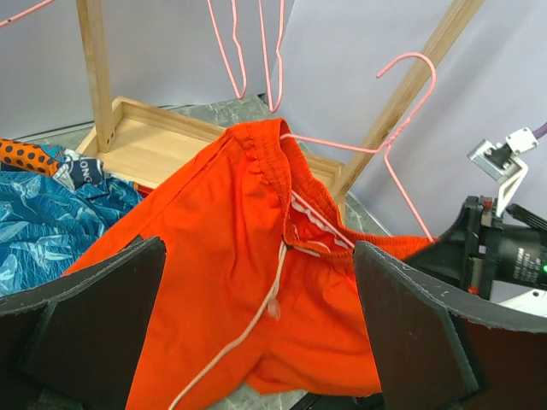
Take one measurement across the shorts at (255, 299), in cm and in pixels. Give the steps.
Real span ≈ 38.1 cm
Edge pixels: (158, 188), (338, 394)
Span in pixels = √((338 - 158)² + (394 - 188)²) = 274 px
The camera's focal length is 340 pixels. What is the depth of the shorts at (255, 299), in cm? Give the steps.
Depth = focal length · real span / span in pixels = 340 · 38.1 / 274 = 47.3 cm
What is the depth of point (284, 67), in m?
0.945
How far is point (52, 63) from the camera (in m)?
0.638
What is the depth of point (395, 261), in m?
0.116
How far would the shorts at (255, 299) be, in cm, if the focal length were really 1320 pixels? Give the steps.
Depth = focal length · real span / span in pixels = 1320 · 38.1 / 274 = 183.5 cm
